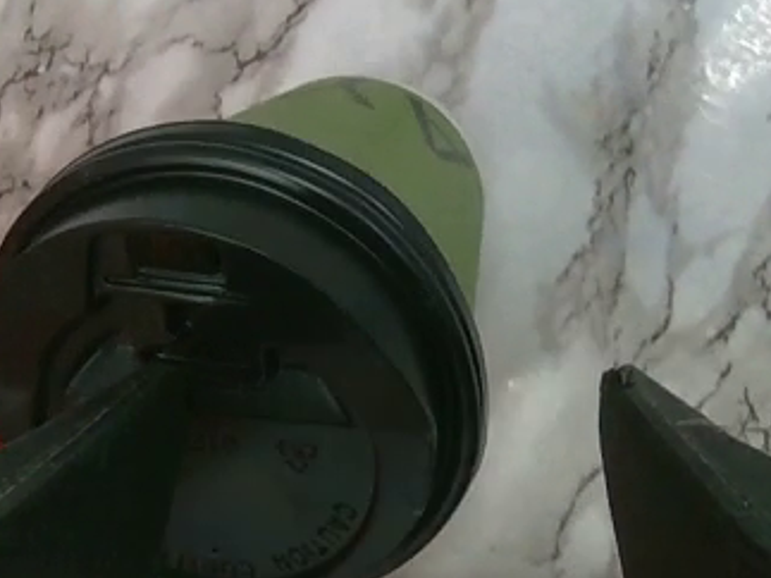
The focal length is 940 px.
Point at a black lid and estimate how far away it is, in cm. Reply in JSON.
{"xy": [227, 251], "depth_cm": 12.8}
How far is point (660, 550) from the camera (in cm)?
11.2
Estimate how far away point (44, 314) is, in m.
0.14
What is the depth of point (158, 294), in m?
0.13
